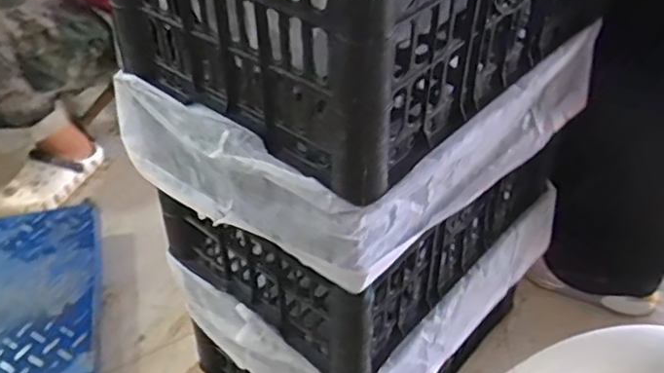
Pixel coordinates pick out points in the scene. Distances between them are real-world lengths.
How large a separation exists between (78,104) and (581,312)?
1.258 m

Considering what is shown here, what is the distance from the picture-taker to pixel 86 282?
0.992 meters

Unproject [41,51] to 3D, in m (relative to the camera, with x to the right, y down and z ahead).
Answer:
(-0.545, -0.254, 1.118)

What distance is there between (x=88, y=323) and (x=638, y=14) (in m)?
0.879

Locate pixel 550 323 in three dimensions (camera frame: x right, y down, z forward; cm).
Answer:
(37.8, 23.8, 106.5)

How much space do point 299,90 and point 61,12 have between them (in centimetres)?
86.2

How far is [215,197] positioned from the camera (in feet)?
2.127

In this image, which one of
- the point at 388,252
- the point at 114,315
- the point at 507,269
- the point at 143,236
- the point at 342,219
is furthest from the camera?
the point at 143,236

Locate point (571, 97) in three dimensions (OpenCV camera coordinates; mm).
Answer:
(302, -112, 775)

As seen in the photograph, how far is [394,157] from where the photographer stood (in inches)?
20.47

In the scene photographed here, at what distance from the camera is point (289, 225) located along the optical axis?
1.883ft

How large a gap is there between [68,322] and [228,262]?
35.4 centimetres

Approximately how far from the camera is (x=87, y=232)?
3.638 ft

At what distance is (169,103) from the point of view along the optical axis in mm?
594

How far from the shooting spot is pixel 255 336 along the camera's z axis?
2.445 ft

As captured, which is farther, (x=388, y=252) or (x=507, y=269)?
(x=507, y=269)

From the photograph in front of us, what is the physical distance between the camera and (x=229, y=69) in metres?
0.534

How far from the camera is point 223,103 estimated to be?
0.562 m

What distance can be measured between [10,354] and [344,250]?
65.6 cm

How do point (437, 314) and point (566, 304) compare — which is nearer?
point (437, 314)

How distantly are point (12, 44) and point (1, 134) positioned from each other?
189mm

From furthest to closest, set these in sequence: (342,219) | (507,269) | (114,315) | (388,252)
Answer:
(114,315)
(507,269)
(388,252)
(342,219)

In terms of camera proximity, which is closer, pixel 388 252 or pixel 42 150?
pixel 388 252
